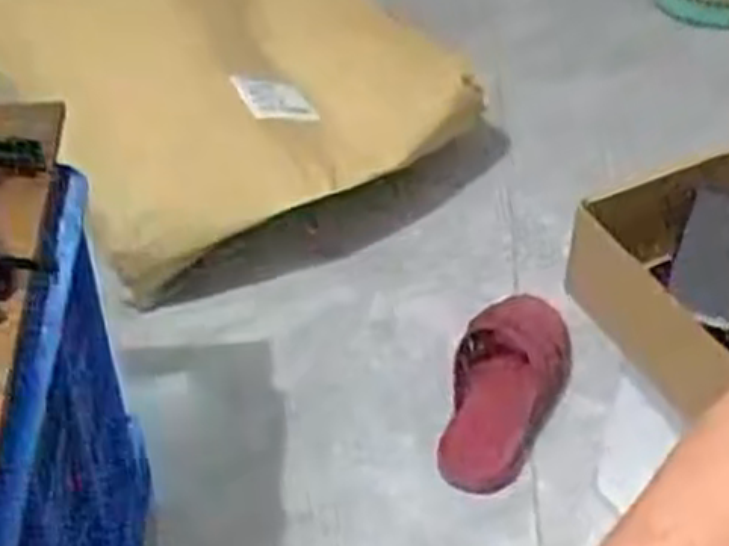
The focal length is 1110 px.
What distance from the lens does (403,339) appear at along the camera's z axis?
1.040 metres

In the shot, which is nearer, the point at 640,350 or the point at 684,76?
the point at 640,350

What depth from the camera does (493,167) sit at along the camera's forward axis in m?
1.176

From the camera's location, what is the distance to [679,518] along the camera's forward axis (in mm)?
322

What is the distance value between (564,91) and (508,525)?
61.2cm

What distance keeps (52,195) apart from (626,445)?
0.495m

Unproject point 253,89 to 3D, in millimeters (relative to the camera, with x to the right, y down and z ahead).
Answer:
(-113, -186, 1142)

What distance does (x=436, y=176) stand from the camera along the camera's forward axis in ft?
3.765

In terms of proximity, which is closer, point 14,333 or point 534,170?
point 14,333

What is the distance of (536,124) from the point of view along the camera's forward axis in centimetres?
131.2

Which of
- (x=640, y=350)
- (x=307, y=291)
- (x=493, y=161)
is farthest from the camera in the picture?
(x=493, y=161)

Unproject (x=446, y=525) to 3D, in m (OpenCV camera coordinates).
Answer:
(0.066, 0.201, 0.880)

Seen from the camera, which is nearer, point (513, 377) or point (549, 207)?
point (513, 377)

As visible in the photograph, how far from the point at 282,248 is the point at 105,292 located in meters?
0.166

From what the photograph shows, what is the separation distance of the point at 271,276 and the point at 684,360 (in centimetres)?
44.3

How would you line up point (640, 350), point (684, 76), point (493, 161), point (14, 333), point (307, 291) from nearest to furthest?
1. point (14, 333)
2. point (640, 350)
3. point (307, 291)
4. point (493, 161)
5. point (684, 76)

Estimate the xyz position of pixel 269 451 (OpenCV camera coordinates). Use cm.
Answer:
(-8.0, 15.1, 94.3)

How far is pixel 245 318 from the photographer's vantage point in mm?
1032

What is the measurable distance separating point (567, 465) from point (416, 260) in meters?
0.275

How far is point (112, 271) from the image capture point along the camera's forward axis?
101.7cm

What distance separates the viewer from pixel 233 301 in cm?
104.3

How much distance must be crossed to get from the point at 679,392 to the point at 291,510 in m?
0.334

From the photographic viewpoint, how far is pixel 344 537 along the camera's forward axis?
0.874 metres
